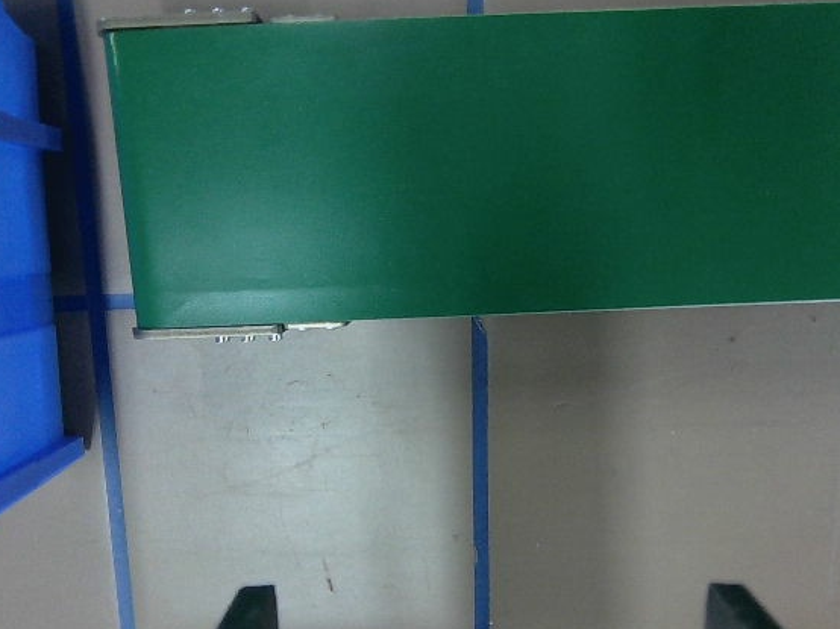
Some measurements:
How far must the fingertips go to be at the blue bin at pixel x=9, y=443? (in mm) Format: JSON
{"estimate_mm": 333}
